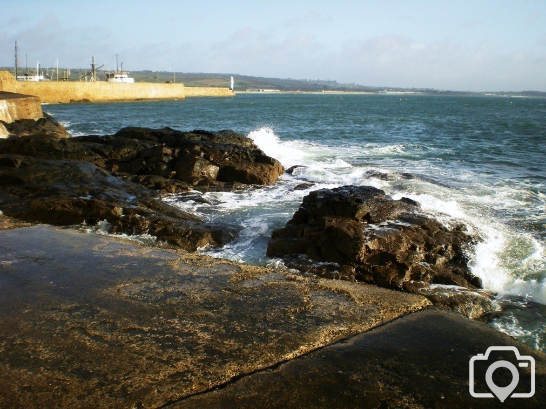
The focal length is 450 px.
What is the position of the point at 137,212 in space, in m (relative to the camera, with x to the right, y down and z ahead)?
(-2.11, 0.12, 7.07)

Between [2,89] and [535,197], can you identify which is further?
[2,89]

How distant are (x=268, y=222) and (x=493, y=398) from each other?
17.7ft

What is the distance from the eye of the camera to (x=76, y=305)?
3.64 metres

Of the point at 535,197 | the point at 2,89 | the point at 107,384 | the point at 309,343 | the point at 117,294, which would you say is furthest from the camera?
the point at 2,89

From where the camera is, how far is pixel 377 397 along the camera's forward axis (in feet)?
8.69

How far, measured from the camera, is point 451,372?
2983 mm

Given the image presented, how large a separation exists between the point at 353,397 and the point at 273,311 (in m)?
1.20

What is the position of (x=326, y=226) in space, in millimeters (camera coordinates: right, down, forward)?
(705, 288, 5986)

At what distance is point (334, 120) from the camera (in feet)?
121

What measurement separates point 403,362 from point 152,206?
18.3ft

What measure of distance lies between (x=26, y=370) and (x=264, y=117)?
36.7 metres

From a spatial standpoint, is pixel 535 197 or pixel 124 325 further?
pixel 535 197

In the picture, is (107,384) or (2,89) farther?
(2,89)

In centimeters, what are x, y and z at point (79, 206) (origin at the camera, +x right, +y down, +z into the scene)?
(-303, 3, 709)

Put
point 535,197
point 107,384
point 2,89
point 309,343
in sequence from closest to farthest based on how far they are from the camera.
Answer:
1. point 107,384
2. point 309,343
3. point 535,197
4. point 2,89

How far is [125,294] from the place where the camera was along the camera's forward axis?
390 cm

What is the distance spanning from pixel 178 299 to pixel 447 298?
9.38ft

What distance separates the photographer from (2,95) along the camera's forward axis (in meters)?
20.1

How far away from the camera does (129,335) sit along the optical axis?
320 cm

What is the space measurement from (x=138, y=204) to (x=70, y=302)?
13.2 feet

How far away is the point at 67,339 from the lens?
310 centimetres

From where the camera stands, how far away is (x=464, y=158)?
55.8ft
